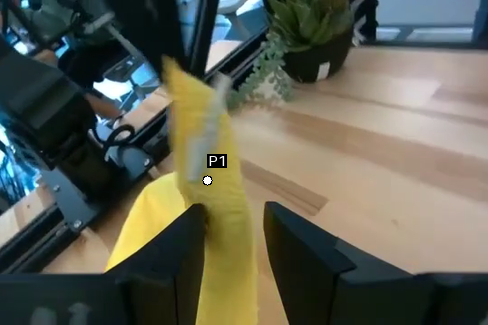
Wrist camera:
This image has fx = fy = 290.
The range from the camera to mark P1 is ten centimetres.
